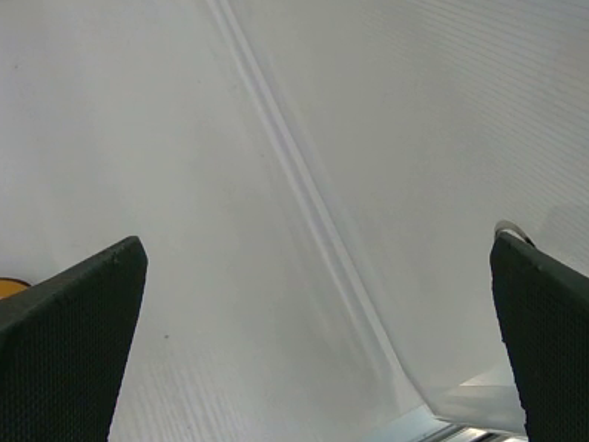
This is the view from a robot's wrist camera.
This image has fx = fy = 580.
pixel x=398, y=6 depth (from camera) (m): 0.457
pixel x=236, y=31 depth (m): 0.448
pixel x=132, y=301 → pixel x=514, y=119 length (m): 0.368
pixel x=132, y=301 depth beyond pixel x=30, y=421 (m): 0.047
